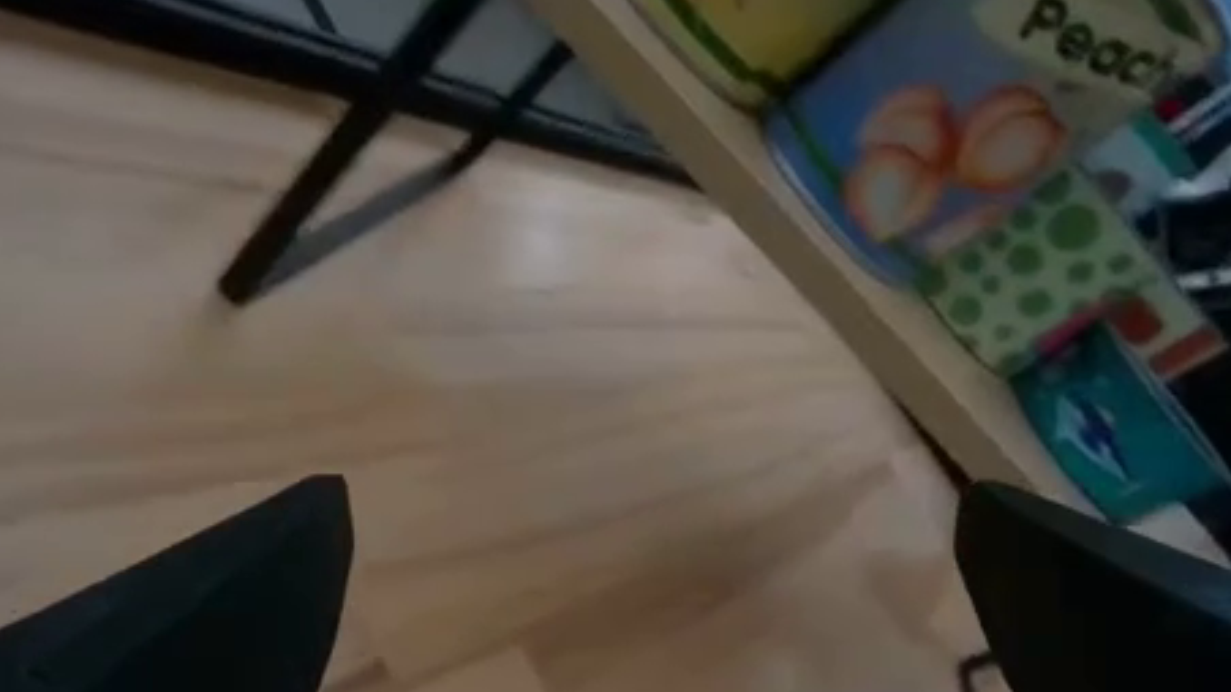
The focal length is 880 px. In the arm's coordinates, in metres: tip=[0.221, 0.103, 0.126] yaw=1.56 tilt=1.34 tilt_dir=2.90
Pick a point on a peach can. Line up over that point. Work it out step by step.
Peach can: at (1063, 17)
Where the gripper would land: below the picture
Offset right in the picture ≈ 0.061 m
Offset up in the picture ≈ 0.140 m
Picture right, in the arm's axes = (cos(yaw), sin(yaw)) = (cos(1.56), sin(1.56)) = (0.011, 1.000)
Picture up, in the arm's axes = (-sin(yaw), cos(yaw)) = (-1.000, 0.011)
Move = offset right · picture right + offset up · picture up = 0.061 · (0.011, 1.000) + 0.140 · (-1.000, 0.011) = (-0.139, 0.063) m
New position = tip + move = (0.221, 0.103) + (-0.139, 0.063) = (0.082, 0.166) m
Length of the move = √((-0.139)² + 0.063²) = 0.153 m
Already lined up (within 0.02 m)? 0.153 ≥ 0.02, so no
